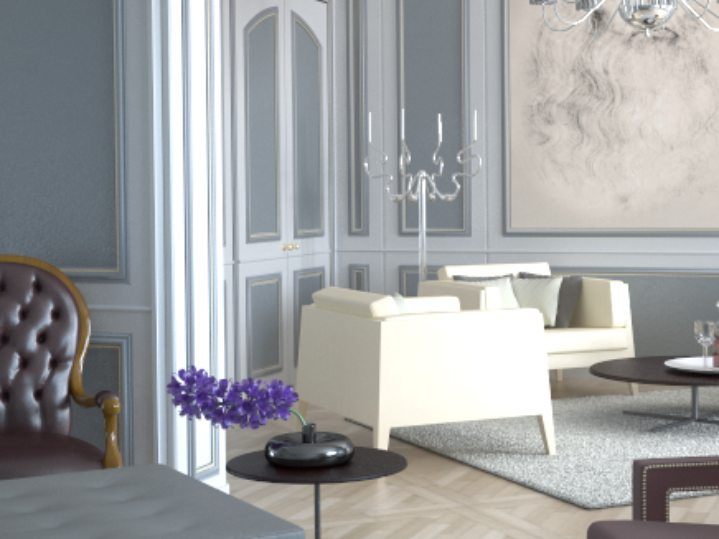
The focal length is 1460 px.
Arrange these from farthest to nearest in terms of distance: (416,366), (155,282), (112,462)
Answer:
(416,366) > (155,282) > (112,462)

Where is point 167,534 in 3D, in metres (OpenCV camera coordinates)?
(-0.36, 0.50, 2.80)

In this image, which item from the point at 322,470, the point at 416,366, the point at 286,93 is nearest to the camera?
the point at 322,470

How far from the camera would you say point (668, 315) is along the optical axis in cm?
742

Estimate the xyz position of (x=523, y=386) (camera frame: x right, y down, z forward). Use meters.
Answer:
(0.61, 0.43, 5.39)

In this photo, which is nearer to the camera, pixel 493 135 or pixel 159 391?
pixel 159 391

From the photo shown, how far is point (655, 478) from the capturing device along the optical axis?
9.53ft

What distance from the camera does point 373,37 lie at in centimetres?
794

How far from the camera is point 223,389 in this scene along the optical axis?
3340mm

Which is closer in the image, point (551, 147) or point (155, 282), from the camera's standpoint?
point (155, 282)

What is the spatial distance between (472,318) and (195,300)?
1247mm

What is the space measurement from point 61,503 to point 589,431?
3257 millimetres

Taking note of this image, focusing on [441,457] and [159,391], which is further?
[441,457]

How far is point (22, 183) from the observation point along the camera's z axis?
4.51m

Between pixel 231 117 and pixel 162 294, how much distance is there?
2.67 m

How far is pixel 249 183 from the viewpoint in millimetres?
7066

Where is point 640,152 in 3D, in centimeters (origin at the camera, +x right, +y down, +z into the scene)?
(144, -60, 742)

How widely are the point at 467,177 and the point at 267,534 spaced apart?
5.13 metres

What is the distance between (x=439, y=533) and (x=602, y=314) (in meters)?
2.82

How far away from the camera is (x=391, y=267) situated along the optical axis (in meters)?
7.98

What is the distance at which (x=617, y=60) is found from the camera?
7.44m

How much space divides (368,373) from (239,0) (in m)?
2.46

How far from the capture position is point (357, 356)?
5362 mm
